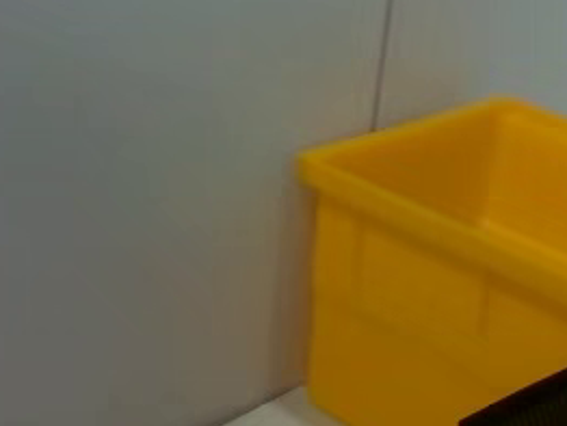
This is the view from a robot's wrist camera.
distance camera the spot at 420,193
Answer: In this image, the depth of the spot at 420,193 is roughly 23.1 inches.
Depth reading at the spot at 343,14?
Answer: The distance between the lens and the spot at 343,14 is 20.6 inches.
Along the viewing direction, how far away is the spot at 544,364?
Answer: From the lens, the spot at 544,364 is about 18.8 inches away.
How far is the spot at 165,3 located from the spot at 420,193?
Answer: As the crow flies, the spot at 165,3 to the spot at 420,193 is 7.2 inches.
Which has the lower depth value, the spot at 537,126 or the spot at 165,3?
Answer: Measured from the camera, the closer of the spot at 537,126 and the spot at 165,3 is the spot at 165,3.
